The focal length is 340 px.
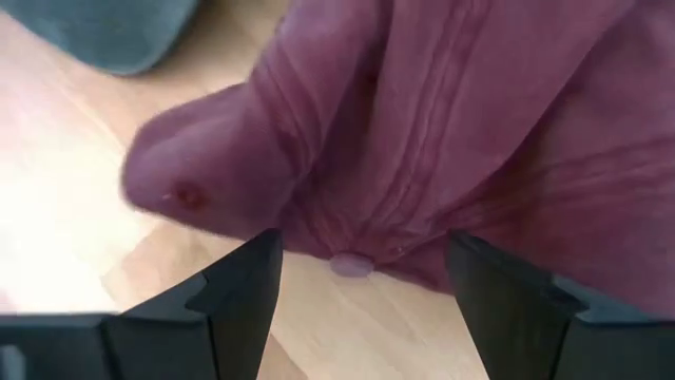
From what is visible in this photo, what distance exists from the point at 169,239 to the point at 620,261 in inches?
7.17

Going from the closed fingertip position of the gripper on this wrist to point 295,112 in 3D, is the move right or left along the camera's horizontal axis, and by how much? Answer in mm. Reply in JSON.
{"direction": "left", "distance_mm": 23}

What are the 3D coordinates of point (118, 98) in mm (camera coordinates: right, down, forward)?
(-103, -44, 163)

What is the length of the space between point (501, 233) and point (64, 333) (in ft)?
0.454

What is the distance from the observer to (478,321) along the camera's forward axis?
0.089 meters

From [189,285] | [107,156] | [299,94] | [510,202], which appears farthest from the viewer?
[107,156]

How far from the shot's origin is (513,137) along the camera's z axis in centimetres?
11.9

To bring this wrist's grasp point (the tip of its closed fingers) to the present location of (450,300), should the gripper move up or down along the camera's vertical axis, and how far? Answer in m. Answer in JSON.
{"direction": "down", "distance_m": 0.025}

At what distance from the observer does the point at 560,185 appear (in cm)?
13.2

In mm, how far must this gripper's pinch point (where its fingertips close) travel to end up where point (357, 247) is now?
29

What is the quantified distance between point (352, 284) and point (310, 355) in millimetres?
34

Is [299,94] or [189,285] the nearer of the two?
[189,285]

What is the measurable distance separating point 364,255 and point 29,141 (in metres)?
0.169

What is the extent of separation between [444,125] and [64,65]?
0.181m

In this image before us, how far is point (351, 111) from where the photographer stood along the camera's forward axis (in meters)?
0.120

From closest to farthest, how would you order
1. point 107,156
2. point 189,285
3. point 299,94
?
point 189,285 → point 299,94 → point 107,156

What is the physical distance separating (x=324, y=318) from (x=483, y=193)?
82mm

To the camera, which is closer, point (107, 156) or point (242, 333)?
point (242, 333)

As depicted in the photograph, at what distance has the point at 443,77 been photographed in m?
0.105

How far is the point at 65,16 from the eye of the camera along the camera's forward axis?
16.6 cm

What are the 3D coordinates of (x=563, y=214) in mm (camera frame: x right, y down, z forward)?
(88, 9, 132)

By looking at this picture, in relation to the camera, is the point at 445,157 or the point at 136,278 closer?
the point at 445,157

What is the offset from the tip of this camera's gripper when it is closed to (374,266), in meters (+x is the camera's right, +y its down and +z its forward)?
(0.006, 0.012, 0.031)

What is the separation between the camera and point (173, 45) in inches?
6.36

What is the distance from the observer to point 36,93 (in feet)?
0.548

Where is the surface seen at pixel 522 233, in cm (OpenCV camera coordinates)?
(7.4, 1.6, 13.5)

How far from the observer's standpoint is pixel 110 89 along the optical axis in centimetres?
16.4
